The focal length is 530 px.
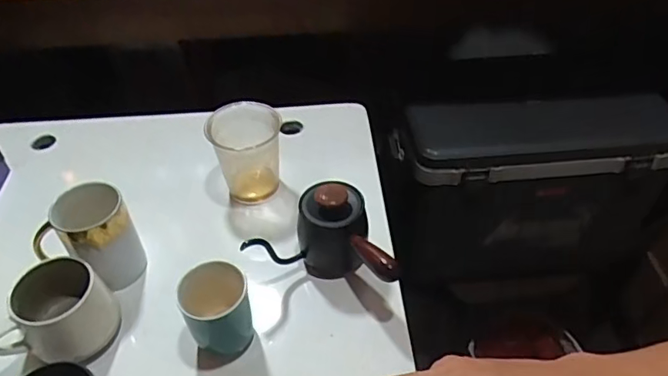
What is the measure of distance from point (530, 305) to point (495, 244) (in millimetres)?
257

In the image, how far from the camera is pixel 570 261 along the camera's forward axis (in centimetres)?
113.5

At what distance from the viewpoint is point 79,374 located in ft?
1.521

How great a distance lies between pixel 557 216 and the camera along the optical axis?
1016 millimetres

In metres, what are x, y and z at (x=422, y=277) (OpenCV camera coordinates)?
(0.188, 0.191, 1.125)

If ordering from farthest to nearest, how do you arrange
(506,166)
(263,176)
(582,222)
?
(582,222)
(506,166)
(263,176)

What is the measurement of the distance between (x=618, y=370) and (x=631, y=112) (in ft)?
3.017

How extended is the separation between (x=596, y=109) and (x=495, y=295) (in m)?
0.450

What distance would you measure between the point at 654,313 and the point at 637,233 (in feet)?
0.963

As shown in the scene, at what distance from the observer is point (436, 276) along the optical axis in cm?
112.7

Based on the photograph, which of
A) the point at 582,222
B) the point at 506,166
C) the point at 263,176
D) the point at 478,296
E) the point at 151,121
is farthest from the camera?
the point at 478,296

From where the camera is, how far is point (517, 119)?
104.2 cm

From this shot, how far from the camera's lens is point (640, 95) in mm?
1034

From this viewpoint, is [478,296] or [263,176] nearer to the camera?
[263,176]

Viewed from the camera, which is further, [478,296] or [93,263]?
[478,296]

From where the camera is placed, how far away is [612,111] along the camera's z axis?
3.431ft

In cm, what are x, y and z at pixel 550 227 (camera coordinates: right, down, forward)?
(42.8, 7.8, 104.2)

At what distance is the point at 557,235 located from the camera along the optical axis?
1.064 m

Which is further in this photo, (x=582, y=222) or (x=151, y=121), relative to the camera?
(x=582, y=222)

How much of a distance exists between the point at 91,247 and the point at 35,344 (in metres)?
0.103

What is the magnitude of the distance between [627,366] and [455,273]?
841 mm

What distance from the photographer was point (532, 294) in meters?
1.197

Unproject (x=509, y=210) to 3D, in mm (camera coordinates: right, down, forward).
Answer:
(329, 42, 988)
